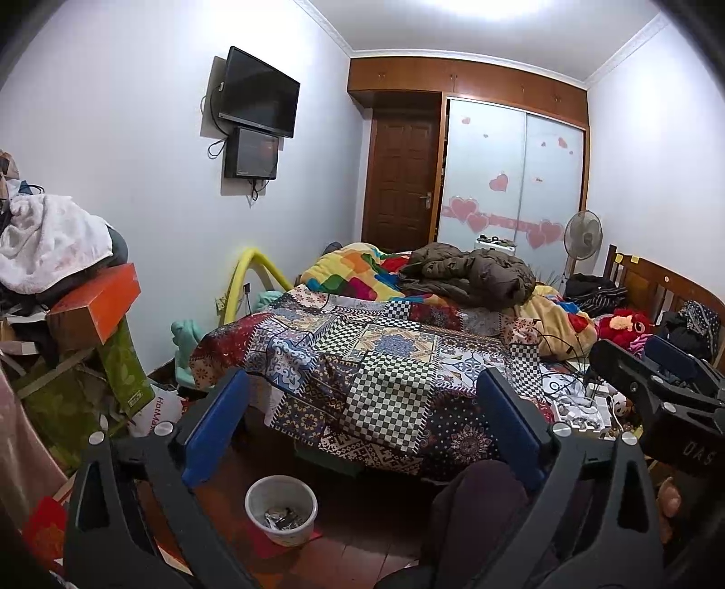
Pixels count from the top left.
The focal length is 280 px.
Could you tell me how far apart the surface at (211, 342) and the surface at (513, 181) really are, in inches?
106.7 in
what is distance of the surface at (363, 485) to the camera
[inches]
31.3 in
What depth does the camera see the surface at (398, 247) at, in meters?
3.423 m
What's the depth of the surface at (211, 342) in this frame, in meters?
0.716 m
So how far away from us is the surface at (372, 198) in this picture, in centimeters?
334.6 cm
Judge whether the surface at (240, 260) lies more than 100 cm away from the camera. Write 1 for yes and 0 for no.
1
